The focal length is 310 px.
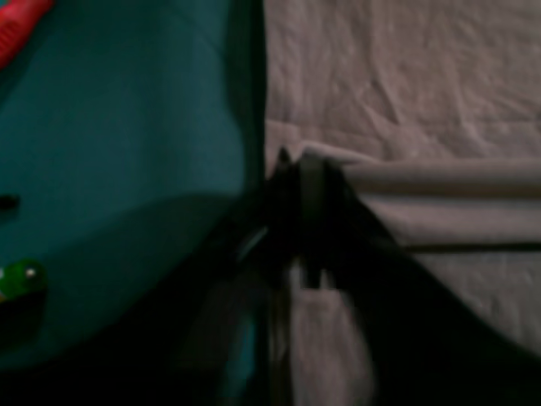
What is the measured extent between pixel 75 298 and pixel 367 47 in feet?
0.600

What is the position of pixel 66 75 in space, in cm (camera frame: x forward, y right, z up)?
(16.2, -9.9, 6.3)

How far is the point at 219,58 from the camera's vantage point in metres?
0.163

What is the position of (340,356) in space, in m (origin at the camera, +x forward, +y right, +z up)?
(0.119, 0.028, -0.061)

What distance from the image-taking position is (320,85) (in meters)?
0.156

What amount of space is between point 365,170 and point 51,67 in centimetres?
16.2

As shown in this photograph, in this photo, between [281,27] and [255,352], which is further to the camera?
[281,27]

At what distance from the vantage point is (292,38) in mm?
162

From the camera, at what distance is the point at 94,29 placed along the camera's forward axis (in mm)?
168

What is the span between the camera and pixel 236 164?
14.9cm

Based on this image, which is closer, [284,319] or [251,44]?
[284,319]

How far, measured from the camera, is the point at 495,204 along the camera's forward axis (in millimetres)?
134

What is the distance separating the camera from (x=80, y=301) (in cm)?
13.6

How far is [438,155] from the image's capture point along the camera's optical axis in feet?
0.472

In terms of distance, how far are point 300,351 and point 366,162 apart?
86 mm

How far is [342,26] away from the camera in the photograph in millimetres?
164

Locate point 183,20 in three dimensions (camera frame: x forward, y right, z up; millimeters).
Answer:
(169, -45, 97)

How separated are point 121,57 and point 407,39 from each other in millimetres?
151

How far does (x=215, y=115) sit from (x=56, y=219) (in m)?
0.084

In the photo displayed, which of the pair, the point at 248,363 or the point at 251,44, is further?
the point at 251,44

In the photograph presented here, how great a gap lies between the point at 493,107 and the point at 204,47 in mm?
157
